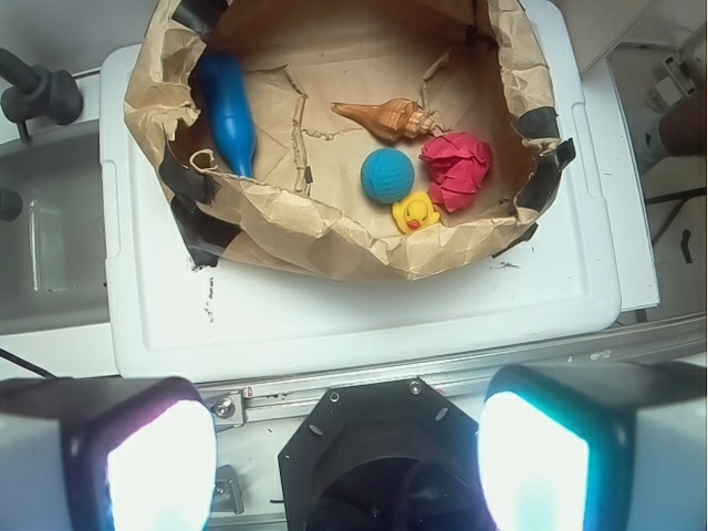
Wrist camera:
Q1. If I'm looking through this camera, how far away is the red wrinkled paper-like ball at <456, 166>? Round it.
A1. Roughly 26 centimeters

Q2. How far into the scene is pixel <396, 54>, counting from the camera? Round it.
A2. Roughly 30 centimeters

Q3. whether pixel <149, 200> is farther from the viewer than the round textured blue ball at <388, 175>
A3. Yes

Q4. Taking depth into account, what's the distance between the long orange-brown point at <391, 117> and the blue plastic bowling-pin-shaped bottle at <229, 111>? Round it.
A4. Roughly 13 centimeters

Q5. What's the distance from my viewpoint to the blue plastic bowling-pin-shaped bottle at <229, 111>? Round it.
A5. Roughly 28 centimeters

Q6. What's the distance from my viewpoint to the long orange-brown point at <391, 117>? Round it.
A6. Roughly 28 centimeters

